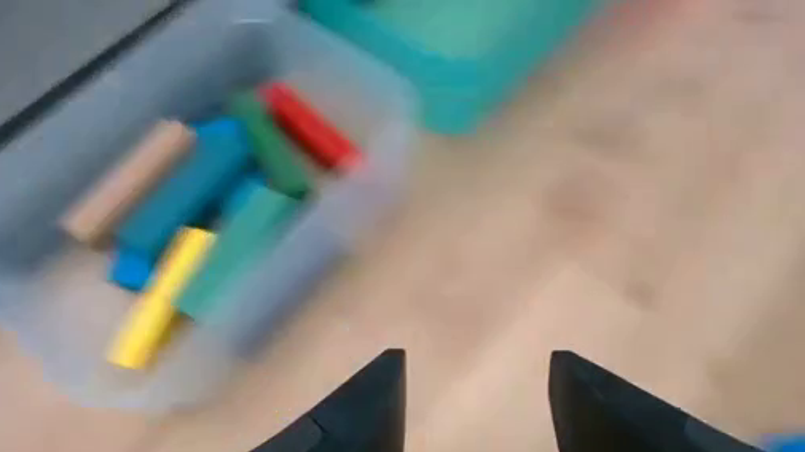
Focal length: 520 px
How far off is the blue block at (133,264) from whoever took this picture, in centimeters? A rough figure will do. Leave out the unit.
25
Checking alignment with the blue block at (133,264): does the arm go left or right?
left
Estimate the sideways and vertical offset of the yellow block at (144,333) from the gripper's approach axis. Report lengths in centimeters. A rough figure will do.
left: 14, down: 4
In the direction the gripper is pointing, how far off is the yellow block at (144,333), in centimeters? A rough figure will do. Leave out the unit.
12
